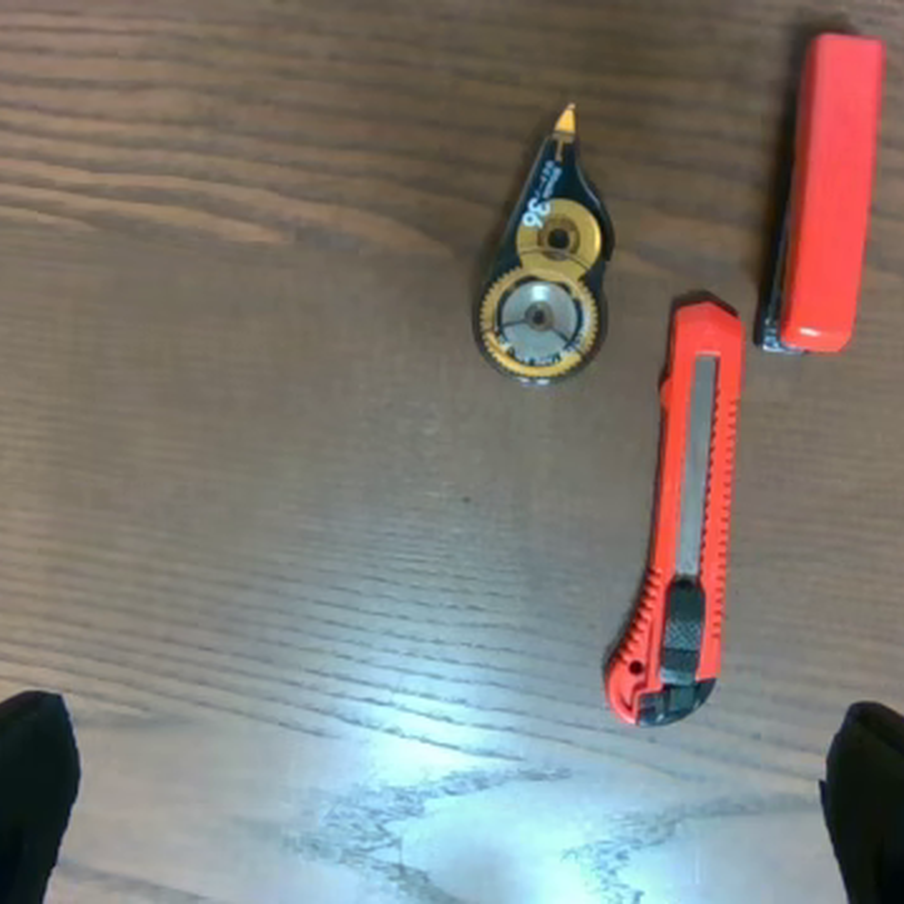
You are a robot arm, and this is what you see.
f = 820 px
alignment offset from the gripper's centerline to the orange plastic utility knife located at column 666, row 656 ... 7.7 cm to the right, then 11.5 cm down
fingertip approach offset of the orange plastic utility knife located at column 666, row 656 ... 15.2 cm
